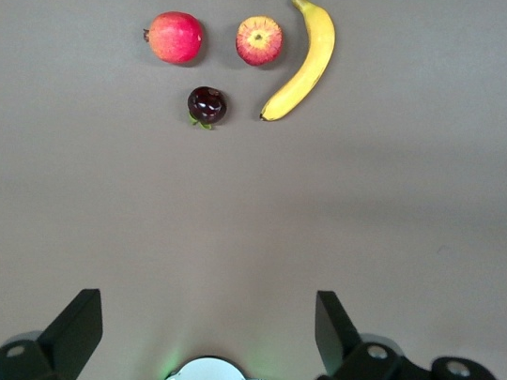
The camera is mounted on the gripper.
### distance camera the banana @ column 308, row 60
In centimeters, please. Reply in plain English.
The camera is separated from the banana @ column 308, row 60 by 54.0 centimeters.

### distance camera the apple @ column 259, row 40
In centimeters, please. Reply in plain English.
The camera is separated from the apple @ column 259, row 40 by 51.5 centimeters.

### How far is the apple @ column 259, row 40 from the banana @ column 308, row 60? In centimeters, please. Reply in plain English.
The straight-line distance between the apple @ column 259, row 40 and the banana @ column 308, row 60 is 8.1 centimeters.

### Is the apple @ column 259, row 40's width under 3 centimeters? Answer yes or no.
no

